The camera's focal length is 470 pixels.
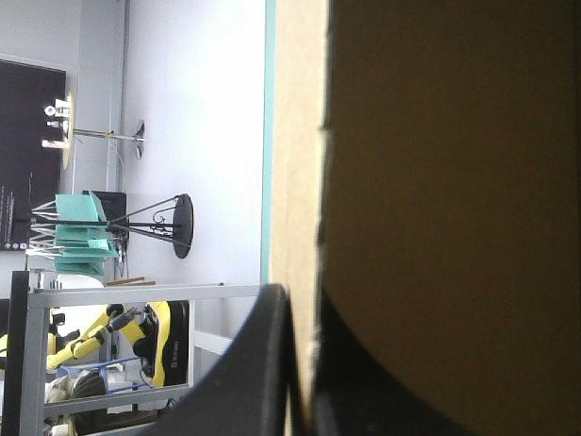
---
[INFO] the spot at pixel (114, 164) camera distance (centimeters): 471
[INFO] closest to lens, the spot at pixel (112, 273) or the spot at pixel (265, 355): spot at pixel (265, 355)
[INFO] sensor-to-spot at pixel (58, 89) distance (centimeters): 438
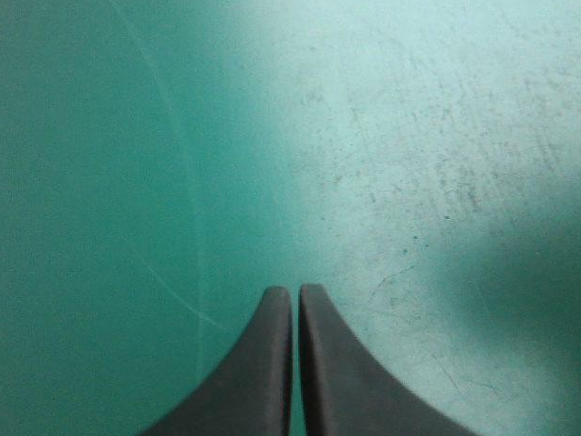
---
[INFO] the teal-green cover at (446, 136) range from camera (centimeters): 40
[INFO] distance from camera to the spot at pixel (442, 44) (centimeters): 42
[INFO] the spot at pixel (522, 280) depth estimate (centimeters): 36
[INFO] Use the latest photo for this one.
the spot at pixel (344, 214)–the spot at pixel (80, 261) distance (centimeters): 23
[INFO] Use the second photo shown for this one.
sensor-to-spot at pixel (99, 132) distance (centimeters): 43
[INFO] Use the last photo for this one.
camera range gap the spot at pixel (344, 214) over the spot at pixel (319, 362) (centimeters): 31
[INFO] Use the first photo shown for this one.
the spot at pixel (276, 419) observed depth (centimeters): 7
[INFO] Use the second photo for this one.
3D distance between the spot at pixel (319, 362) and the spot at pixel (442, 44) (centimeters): 41
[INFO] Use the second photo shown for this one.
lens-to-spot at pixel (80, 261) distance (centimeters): 40
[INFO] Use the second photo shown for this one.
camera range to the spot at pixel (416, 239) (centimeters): 38
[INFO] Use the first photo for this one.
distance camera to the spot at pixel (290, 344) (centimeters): 10
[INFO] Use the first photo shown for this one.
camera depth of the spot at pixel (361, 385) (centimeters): 7
